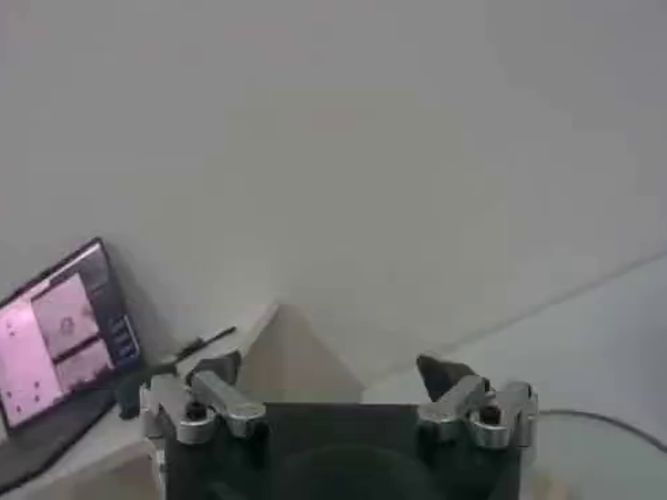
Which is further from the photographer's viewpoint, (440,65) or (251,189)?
(251,189)

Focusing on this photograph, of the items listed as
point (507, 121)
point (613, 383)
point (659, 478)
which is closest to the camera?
point (659, 478)

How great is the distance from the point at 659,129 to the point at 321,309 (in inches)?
20.69

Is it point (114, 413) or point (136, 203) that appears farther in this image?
point (136, 203)

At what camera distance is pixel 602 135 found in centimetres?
60.8

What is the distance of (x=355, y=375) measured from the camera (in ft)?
2.499

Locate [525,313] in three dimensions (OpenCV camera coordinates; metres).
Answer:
(0.284, 0.094, 0.681)

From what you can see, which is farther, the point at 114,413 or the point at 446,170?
the point at 446,170

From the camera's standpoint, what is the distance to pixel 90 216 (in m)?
0.760

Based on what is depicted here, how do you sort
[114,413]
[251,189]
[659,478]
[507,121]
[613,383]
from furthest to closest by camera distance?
[251,189] → [507,121] → [114,413] → [613,383] → [659,478]

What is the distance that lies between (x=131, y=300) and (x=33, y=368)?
0.229 metres

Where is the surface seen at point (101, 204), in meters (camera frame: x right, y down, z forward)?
(-0.402, -0.079, 0.751)

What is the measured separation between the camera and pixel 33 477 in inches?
19.31

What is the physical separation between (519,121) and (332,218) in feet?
0.959

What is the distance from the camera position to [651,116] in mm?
595

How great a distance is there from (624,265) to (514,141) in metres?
0.232

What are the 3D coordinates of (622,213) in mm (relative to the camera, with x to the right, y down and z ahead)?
(393, -49, 629)

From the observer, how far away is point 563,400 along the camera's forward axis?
488 mm

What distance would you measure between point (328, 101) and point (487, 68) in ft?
0.715

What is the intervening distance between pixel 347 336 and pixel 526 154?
38.3 cm

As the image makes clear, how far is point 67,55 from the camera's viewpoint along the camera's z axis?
693 mm

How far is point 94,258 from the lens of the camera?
758 mm

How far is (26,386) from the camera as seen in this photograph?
2.619ft
